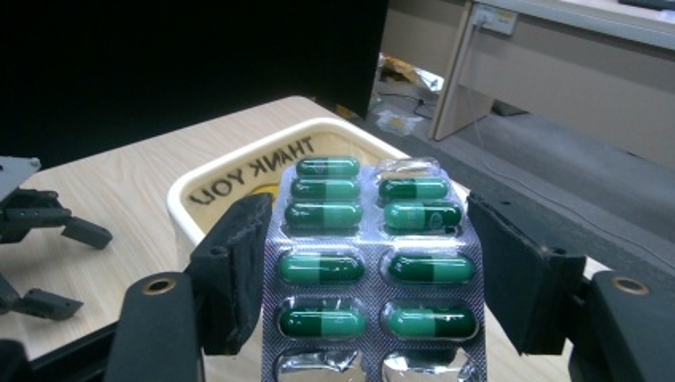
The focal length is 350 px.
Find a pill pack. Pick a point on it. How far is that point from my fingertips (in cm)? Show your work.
Where the fingertips would meet: pixel (364, 211), depth ≈ 11.2 cm
Pill pack: pixel (373, 317), depth ≈ 7.8 cm
Forward = object depth - fingertip depth = 7.8 - 11.2 = -3.4 cm
Right of the fingertips ≈ -0.1 cm
Down from the fingertips ≈ 2.2 cm
Total distance = √(forward² + right² + down²) = √((-3.4)² + (-0.1)² + 2.2²) = 4.1 cm
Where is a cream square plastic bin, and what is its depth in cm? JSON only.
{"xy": [244, 172], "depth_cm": 26.6}
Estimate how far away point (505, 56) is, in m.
1.41
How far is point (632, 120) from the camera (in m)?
1.21
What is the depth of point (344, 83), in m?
1.62
